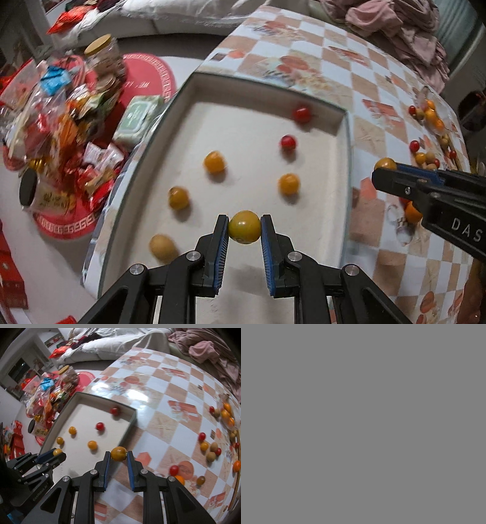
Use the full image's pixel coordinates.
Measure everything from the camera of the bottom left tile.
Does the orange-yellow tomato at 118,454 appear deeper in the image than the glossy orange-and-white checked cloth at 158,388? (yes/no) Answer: No
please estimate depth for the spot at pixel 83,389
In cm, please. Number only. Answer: 61.2
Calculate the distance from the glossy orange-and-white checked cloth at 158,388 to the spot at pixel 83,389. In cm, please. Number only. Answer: 56.6
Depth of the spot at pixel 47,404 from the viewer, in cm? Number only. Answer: 47.8
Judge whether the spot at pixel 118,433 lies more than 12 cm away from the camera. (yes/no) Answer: Yes
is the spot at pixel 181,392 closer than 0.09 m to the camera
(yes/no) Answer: No
